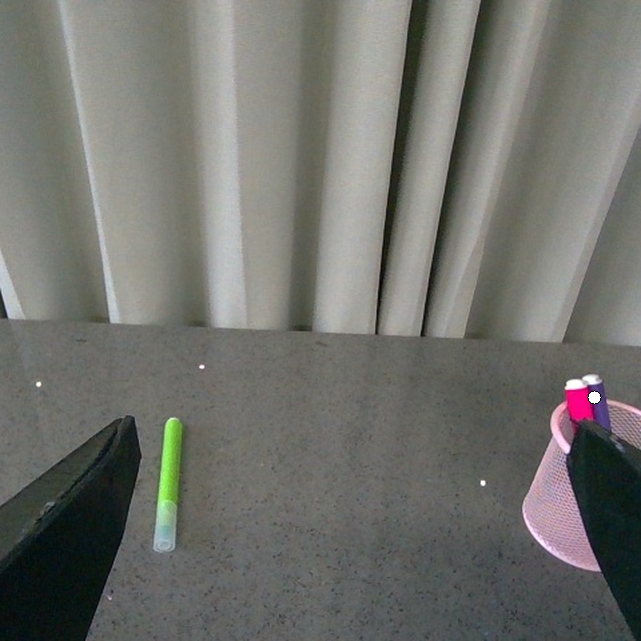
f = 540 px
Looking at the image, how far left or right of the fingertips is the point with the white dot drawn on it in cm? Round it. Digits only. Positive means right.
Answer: 20
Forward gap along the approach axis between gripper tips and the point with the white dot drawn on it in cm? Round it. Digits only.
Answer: 22
